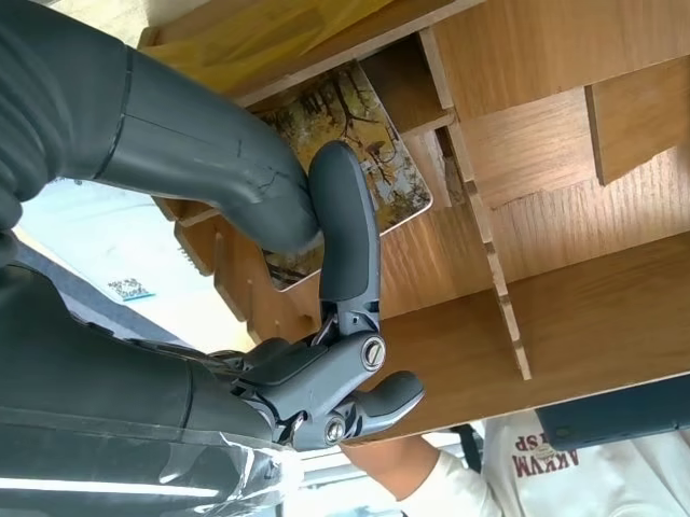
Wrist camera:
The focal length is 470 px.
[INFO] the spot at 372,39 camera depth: 13.4 cm
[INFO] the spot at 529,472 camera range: 72.1 cm
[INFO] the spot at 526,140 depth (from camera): 18.6 cm
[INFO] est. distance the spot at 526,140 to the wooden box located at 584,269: 8.7 cm
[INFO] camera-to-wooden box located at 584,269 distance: 23.5 cm
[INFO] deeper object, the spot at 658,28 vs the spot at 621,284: the spot at 621,284
